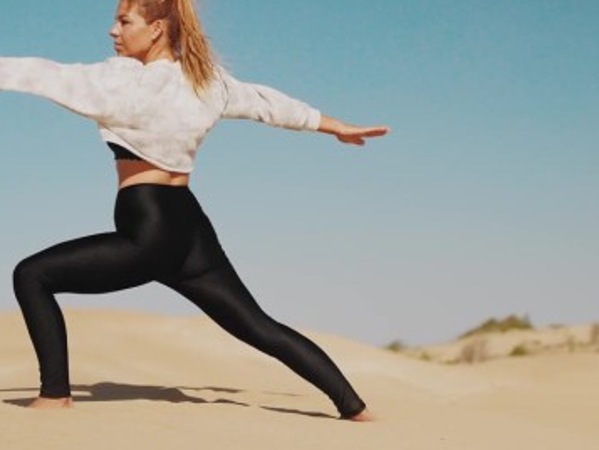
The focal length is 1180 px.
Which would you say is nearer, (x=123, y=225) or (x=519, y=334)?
(x=123, y=225)

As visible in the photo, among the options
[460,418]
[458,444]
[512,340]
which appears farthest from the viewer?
[512,340]

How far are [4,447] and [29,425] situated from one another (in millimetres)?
391

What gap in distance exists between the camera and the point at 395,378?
37.3ft

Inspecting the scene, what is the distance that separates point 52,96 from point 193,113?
677 millimetres

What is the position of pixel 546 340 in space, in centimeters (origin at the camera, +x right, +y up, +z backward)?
(405, -189, -1939)

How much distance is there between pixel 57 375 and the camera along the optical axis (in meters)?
5.78

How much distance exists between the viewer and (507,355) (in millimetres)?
18669

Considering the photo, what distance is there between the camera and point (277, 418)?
5.88 metres

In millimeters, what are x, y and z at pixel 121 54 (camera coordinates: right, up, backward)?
(-878, 840, -5824)

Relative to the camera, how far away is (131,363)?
10271 mm

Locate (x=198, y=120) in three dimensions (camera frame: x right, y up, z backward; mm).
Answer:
(-491, 511, -5750)

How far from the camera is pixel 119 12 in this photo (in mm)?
5871

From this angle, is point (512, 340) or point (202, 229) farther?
point (512, 340)

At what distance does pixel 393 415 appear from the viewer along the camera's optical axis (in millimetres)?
6486

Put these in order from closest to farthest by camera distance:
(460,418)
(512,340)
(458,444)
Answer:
(458,444)
(460,418)
(512,340)

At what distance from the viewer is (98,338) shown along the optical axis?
36.9 feet

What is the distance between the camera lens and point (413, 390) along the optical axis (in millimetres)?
10829

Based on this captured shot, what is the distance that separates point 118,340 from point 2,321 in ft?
5.30

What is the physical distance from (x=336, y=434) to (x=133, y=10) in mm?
2287

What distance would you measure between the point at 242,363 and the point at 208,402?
4.71m

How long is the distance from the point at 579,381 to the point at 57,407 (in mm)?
7197

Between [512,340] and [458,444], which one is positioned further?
[512,340]
